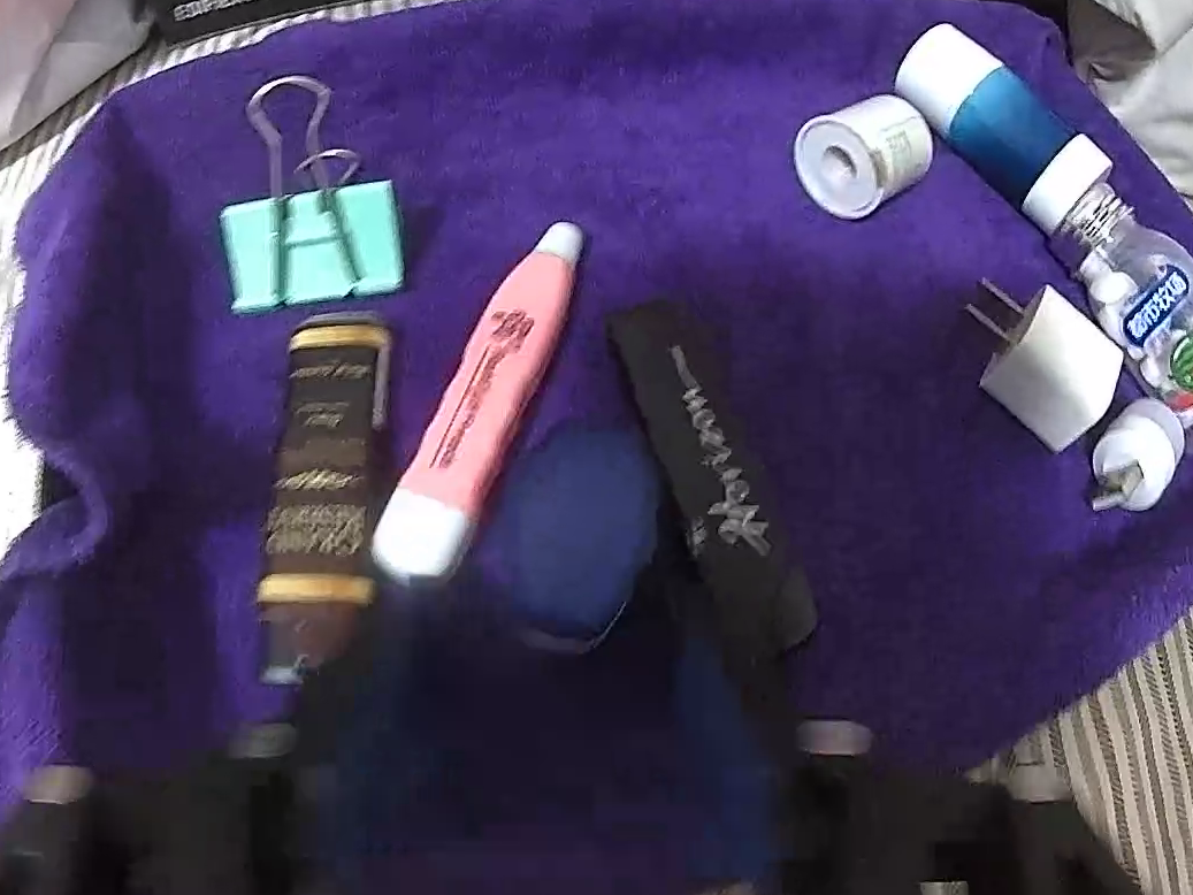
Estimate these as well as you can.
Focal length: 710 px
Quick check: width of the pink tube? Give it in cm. 1.6
